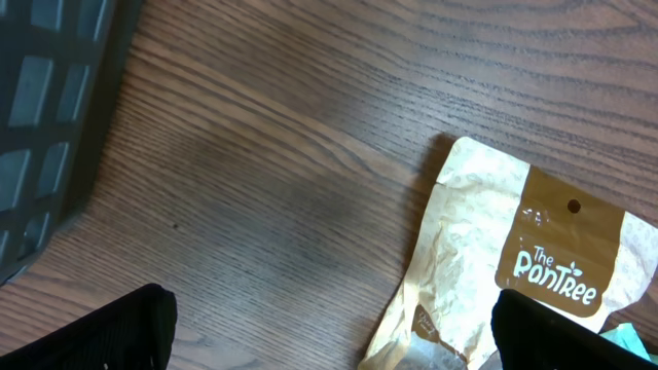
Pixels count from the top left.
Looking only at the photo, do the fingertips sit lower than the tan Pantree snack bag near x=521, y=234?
yes

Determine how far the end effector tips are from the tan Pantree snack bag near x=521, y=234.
about 5.0 in

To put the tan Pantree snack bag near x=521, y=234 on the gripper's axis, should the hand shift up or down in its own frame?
down

